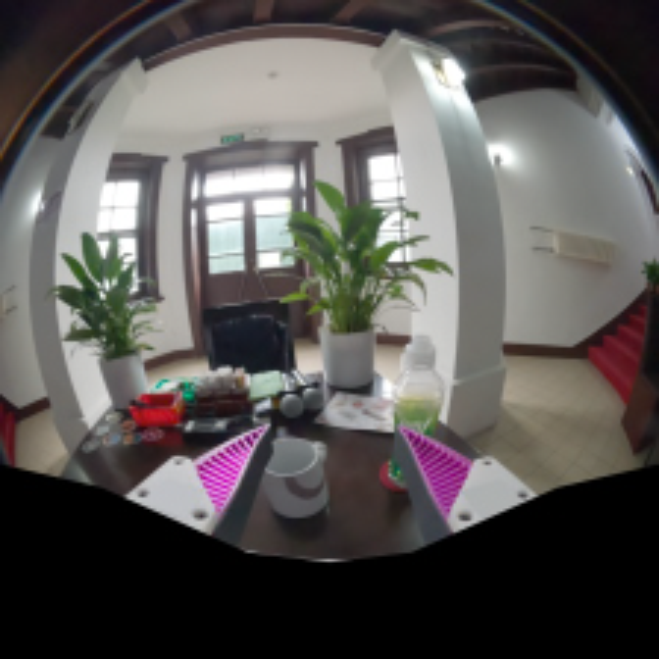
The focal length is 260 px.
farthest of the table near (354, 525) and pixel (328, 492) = pixel (328, 492)
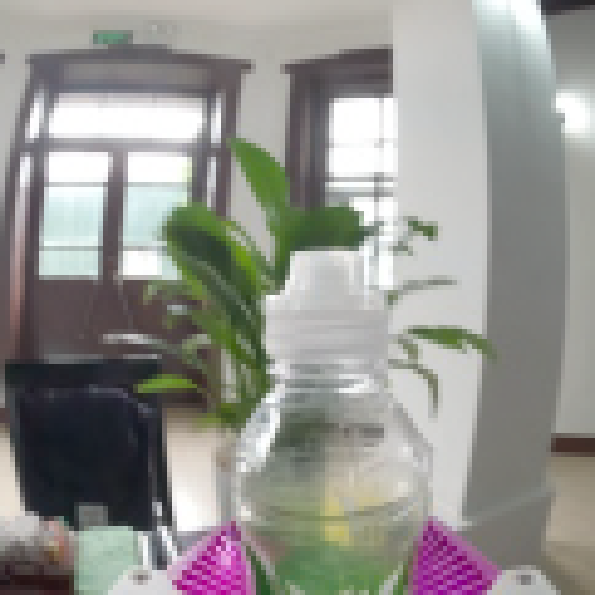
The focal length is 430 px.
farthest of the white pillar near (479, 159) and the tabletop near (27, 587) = the white pillar
